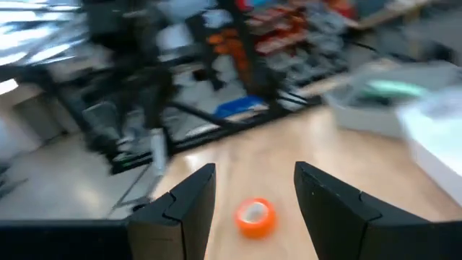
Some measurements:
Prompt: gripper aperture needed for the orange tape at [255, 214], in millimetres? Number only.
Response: 62

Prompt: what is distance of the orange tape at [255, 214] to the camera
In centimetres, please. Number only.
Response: 38.3

